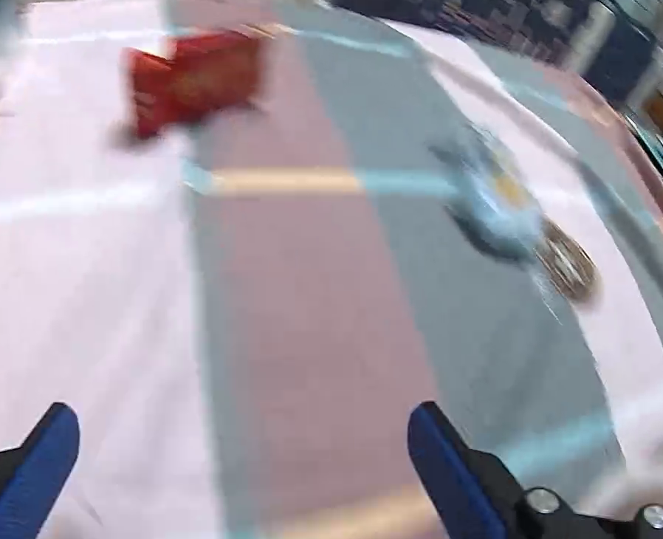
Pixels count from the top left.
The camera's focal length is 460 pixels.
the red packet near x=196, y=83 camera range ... 0.268 meters.
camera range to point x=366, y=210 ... 0.296 meters.
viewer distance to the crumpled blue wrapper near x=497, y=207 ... 0.309 meters.
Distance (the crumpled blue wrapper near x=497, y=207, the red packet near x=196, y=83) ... 0.222 meters.
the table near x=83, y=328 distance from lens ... 0.188 meters.
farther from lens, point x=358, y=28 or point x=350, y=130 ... Point x=358, y=28.
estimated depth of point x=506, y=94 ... 0.496 meters.
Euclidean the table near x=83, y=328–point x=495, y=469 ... 0.184 meters.
